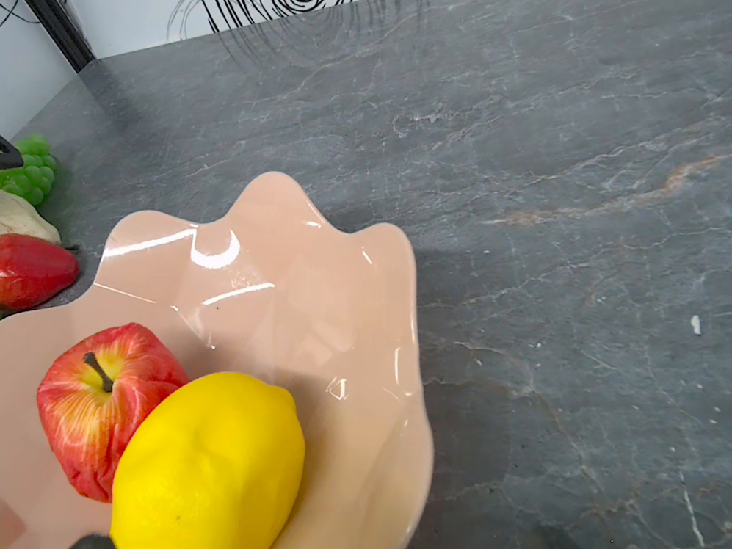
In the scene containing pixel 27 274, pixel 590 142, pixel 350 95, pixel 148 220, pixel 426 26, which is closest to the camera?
pixel 148 220

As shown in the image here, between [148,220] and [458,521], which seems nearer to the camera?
[458,521]

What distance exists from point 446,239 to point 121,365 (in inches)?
7.34

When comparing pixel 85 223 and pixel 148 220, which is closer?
pixel 148 220

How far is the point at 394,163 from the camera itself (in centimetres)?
35.6

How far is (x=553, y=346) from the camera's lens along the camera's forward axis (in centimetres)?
23.7

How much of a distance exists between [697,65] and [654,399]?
0.223m

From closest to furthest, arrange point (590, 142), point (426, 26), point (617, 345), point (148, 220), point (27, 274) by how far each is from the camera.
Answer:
point (617, 345), point (148, 220), point (590, 142), point (27, 274), point (426, 26)

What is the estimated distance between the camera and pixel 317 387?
0.241 m

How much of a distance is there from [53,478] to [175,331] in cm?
9.3

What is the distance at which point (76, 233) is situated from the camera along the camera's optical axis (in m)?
0.434

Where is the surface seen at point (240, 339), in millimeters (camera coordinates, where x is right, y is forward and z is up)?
(-73, 275, -34)

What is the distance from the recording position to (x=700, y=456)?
19.5 cm

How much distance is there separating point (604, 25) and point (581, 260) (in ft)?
0.714

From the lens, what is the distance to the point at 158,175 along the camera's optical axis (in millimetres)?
452

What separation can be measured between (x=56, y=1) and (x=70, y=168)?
15.74 inches

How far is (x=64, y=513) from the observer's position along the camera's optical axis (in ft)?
0.750

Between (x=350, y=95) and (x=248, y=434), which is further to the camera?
(x=350, y=95)

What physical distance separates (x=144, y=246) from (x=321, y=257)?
11.5 centimetres

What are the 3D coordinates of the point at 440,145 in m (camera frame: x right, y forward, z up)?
(0.050, 0.353, 0.085)

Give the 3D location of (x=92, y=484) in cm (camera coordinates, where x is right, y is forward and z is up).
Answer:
(-11.7, 19.9, -8.3)

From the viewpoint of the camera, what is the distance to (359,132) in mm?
395

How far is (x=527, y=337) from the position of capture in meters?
0.243
